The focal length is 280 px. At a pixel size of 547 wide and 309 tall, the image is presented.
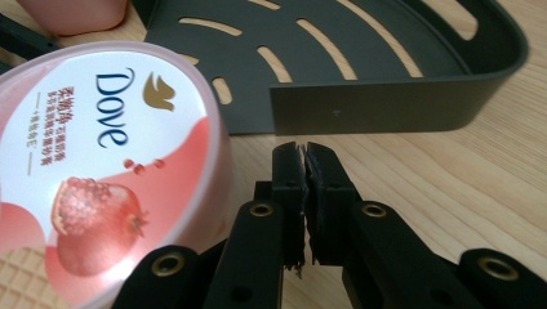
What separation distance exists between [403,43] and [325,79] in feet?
0.20

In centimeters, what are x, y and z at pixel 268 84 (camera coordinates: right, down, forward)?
(-0.3, -4.5, 18.1)

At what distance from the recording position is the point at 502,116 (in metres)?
0.16

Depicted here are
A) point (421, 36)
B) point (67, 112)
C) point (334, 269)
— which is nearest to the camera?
point (67, 112)

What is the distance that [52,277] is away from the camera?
2.57 inches

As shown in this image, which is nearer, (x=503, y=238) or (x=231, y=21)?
(x=503, y=238)

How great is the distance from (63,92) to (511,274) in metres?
0.13

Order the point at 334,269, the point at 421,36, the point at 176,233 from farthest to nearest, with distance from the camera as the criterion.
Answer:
the point at 421,36 → the point at 334,269 → the point at 176,233

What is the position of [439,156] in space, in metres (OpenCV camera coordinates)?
(0.088, 0.001, 0.148)

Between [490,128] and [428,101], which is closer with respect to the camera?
[428,101]

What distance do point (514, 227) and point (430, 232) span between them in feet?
0.12

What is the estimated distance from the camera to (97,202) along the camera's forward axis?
74 millimetres

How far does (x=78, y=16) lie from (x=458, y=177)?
0.899 ft

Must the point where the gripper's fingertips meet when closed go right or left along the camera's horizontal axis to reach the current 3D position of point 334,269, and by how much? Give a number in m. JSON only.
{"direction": "right", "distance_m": 0.019}

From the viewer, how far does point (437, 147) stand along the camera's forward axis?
15.0 cm

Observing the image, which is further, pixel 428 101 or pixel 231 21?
pixel 231 21

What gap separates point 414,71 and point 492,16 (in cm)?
4.4

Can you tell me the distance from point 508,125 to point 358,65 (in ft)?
0.30

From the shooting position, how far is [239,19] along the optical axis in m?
0.22

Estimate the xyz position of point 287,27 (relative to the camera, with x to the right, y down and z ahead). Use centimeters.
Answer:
(1.0, -9.4, 20.7)

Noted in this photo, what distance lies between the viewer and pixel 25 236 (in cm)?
7.0

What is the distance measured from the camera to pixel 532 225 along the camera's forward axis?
128mm

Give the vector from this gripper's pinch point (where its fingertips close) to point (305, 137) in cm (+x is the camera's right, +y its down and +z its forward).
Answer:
(0.9, -1.6, 4.8)

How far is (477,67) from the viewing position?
16.1 centimetres

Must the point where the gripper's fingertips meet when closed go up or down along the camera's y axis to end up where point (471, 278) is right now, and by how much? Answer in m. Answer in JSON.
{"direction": "down", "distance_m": 0.017}

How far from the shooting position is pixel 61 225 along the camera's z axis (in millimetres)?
71

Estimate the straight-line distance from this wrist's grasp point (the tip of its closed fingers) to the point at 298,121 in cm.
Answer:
4.4
